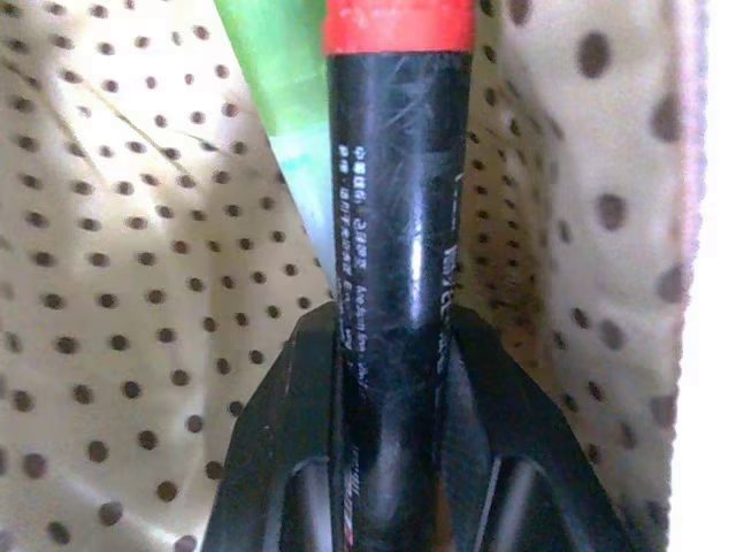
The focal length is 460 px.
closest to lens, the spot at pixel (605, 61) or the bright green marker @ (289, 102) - The spot at pixel (605, 61).
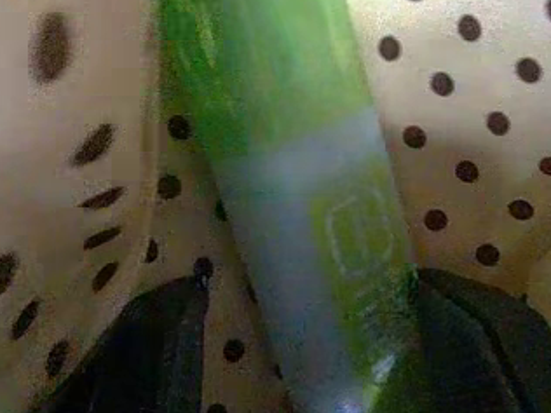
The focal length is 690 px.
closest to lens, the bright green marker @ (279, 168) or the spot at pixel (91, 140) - The spot at pixel (91, 140).
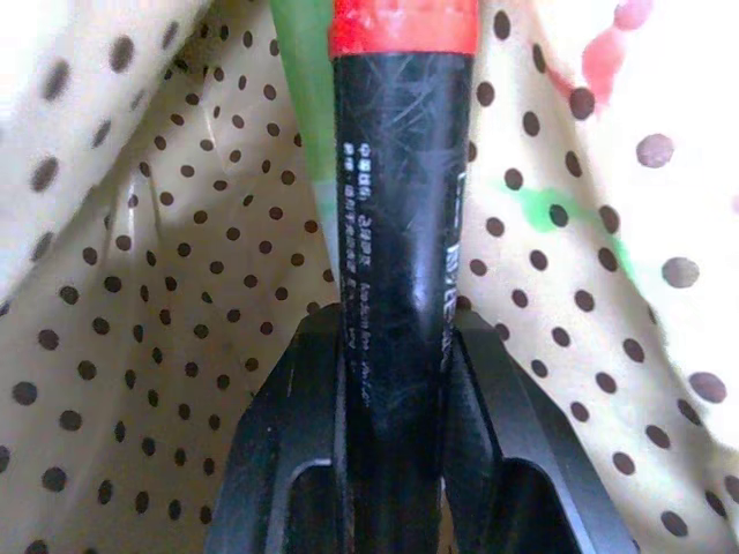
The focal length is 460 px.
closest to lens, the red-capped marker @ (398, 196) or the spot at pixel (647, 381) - The red-capped marker @ (398, 196).
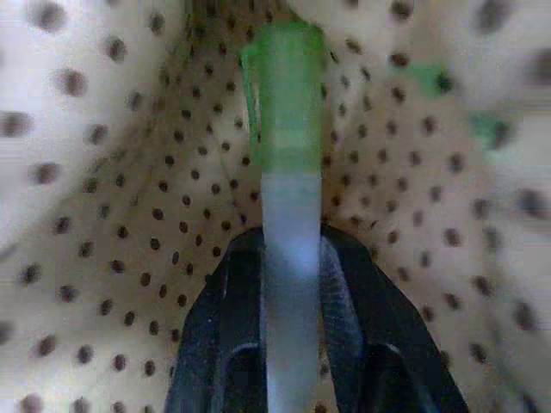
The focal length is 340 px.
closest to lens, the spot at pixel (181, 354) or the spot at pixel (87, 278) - The spot at pixel (181, 354).
